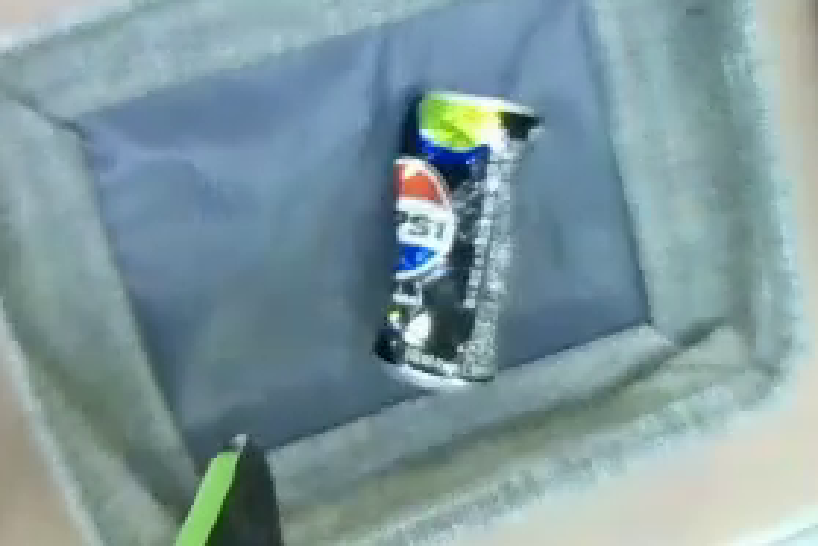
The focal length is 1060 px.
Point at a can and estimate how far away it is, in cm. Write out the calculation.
Pixel: (461, 145)
Edges: (425, 385), (474, 95)
Size in pixels = √((474 - 425)² + (385 - 95)²) = 294 px
Real size ≈ 11.2 cm
Depth = focal length · real size / size in pixels = 1060 · 11.2 / 294 = 40.4 cm
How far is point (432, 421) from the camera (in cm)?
44.7
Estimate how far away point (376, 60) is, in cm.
41.9
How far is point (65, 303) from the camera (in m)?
0.385
